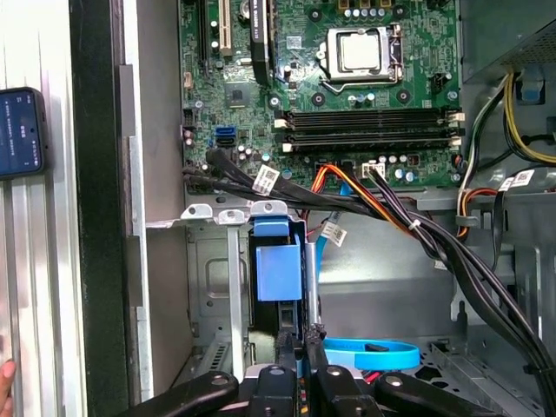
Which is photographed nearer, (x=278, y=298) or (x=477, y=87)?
(x=278, y=298)

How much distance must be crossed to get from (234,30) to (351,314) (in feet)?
0.910

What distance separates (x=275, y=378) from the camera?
0.348ft

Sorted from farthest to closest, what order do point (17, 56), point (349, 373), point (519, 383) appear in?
point (17, 56), point (519, 383), point (349, 373)

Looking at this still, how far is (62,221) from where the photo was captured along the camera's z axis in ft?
1.056

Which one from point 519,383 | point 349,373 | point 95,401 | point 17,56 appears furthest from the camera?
point 17,56

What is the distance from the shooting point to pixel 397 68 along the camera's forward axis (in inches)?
11.79

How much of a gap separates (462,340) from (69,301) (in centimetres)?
37.0

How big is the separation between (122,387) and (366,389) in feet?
0.350

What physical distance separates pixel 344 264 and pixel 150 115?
20.8 centimetres

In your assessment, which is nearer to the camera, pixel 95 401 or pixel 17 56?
pixel 95 401

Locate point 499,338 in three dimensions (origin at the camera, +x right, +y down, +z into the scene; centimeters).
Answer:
(17.5, 9.8, 26.7)

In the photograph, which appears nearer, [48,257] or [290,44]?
[290,44]

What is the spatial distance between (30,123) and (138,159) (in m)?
0.230

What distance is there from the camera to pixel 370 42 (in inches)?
11.71

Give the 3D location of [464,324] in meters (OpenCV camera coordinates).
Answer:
(0.176, 0.104, 0.320)

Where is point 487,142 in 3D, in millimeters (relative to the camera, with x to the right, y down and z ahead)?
(191, -65, 309)

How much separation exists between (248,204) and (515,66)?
0.815ft

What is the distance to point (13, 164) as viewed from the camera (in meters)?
0.309

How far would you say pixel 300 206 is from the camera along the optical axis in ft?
0.803

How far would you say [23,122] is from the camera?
1.009 ft

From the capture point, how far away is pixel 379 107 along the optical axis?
302 millimetres

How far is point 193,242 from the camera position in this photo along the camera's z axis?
12.54 inches
